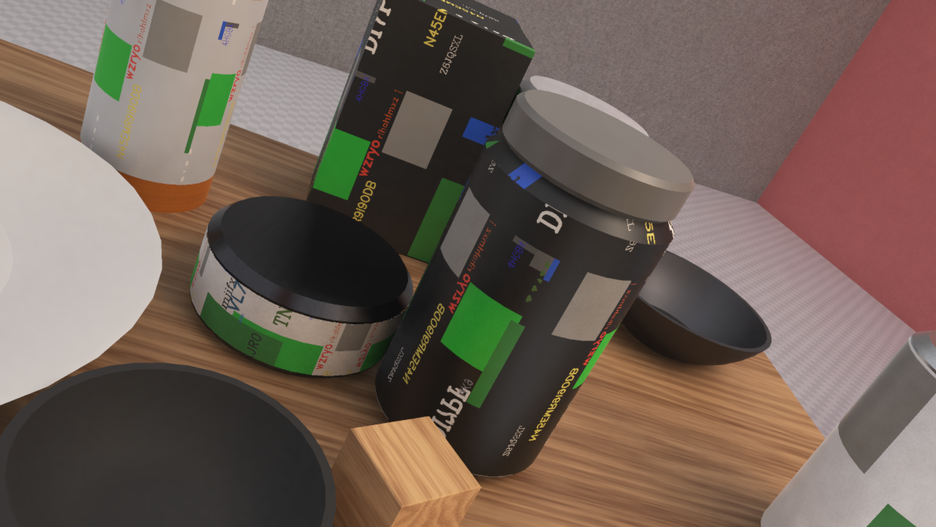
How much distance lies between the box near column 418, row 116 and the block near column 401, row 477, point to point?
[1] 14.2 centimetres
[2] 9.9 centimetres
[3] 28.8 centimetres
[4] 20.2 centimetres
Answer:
4
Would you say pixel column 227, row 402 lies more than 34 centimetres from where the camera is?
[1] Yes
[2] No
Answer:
2
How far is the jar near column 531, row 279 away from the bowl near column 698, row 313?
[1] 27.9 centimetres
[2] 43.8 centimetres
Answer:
1
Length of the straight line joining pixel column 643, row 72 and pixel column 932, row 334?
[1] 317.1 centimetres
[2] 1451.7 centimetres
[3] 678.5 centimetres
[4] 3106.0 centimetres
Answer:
1
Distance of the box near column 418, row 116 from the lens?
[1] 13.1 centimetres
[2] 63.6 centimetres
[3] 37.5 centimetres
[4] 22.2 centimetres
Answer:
3
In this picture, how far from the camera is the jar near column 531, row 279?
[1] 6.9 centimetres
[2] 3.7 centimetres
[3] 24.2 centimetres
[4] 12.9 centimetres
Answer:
3
